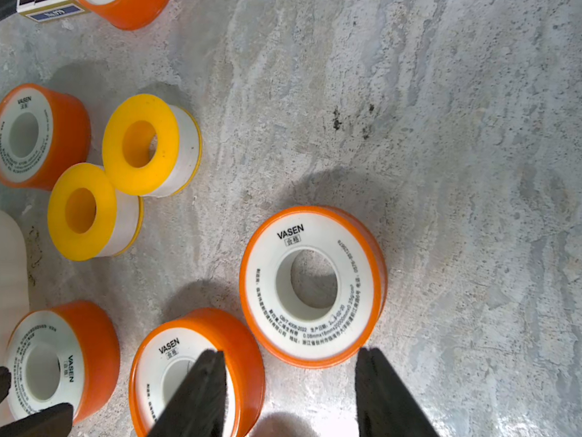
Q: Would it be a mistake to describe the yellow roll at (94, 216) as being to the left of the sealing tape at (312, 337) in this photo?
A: no
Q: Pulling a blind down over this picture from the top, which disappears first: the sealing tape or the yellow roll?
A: the yellow roll
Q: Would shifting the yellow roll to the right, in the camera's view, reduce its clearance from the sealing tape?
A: yes
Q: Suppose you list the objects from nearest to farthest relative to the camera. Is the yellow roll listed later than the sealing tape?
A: yes
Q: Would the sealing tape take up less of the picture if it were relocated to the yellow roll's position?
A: yes
